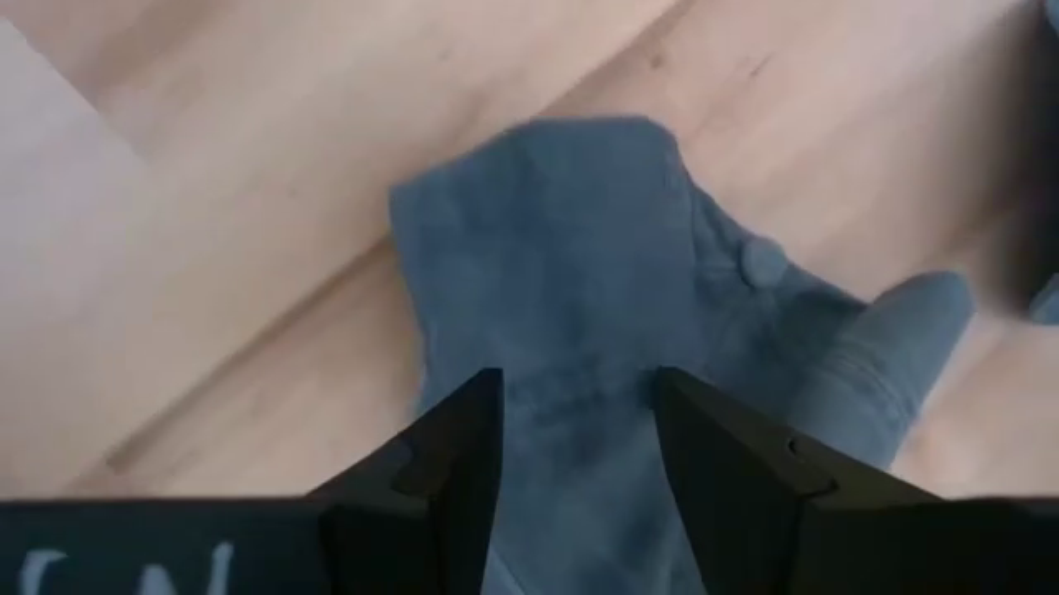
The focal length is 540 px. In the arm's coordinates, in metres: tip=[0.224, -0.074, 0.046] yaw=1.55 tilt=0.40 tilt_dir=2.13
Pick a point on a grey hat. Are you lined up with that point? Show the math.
Grey hat: pixel (578, 298)
Spot straight below the gripper: (534, 362)
Error right in the image ≈ 0.012 m
Error up in the image ≈ 0.016 m
Image right, in the arm's axes = (cos(yaw), sin(yaw)) = (cos(1.55), sin(1.55)) = (0.021, 1.000)
Image up, in the arm's axes = (-sin(yaw), cos(yaw)) = (-1.000, 0.021)
Move = error right · image right + error up · image up = 0.012 · (0.021, 1.000) + 0.016 · (-1.000, 0.021) = (-0.016, 0.012) m
Target = tip + move = (0.224, -0.074) + (-0.016, 0.012) = (0.208, -0.062) m
Length of the move = √((-0.016)² + 0.012²) = 0.02000 m
Lined up (within 0.02 m)? 0.02000 ≥ 0.02, so no
